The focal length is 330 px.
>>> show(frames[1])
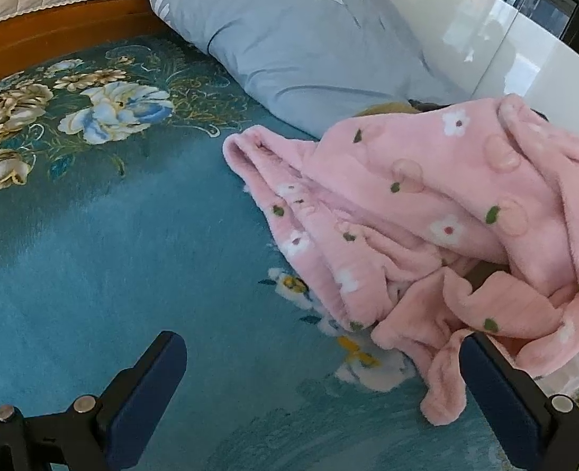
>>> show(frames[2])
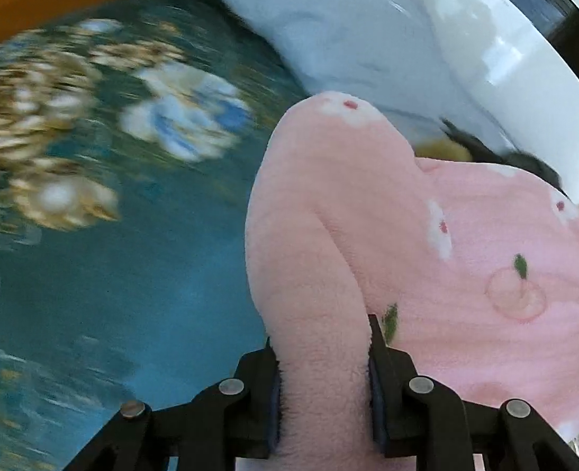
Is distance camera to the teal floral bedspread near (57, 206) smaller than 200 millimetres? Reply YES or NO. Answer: NO.
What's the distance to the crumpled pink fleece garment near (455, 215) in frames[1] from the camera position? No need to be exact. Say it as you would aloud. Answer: Two hundred ninety-two millimetres.
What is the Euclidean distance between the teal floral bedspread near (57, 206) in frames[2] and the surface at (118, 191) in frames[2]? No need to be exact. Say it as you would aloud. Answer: Sixty-seven millimetres.
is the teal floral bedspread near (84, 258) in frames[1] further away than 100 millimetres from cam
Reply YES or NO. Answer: YES.
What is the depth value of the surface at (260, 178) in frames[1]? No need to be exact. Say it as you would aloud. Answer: Four hundred eighteen millimetres.
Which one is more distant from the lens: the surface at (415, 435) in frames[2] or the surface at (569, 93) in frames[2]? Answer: The surface at (569, 93) in frames[2].
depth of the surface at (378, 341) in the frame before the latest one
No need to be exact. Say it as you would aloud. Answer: Two hundred eighty-two millimetres.
